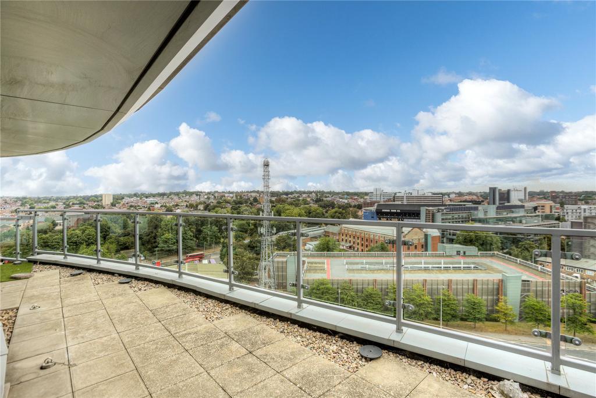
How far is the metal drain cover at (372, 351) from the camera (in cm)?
258.4
